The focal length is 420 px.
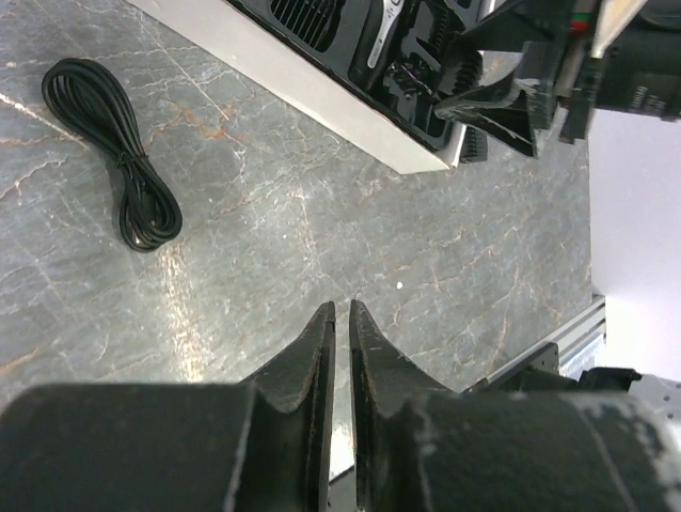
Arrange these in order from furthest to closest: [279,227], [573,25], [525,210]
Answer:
[525,210], [279,227], [573,25]

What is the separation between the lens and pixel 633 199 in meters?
0.651

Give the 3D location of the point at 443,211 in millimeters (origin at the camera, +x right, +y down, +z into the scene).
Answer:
(108, -47, 439)

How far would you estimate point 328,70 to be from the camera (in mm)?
271

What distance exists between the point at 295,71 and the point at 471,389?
40.0 cm

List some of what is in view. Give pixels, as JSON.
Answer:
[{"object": "coiled black cord", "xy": [111, 149]}]

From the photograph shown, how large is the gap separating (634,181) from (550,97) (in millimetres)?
573

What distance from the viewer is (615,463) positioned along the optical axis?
3.1 cm

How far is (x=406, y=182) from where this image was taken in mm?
402

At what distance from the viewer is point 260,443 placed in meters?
0.049

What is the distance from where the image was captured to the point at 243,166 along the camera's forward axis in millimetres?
297

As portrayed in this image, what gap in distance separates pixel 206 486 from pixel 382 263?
354mm

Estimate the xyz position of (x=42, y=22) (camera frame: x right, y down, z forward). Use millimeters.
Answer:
(-157, -123, 221)

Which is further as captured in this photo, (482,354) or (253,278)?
(482,354)

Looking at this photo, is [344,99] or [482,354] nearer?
[344,99]

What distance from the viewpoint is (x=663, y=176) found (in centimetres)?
61.9

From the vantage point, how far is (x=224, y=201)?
11.39 inches

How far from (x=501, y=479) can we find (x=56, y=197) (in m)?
0.264
